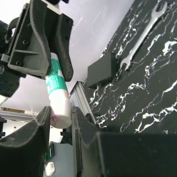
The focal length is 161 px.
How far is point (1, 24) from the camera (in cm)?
26.8
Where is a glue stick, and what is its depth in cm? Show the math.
Position in the image: (56, 83)
Edges: (47, 91), (67, 89)
Span in pixels = √((67 - 47)² + (91 - 89)²) = 20 px
Physical span ≈ 2.0 cm
Depth = focal length · physical span / span in pixels = 161 · 2.0 / 20 = 16.1 cm
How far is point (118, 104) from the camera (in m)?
0.546
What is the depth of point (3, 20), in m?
0.580
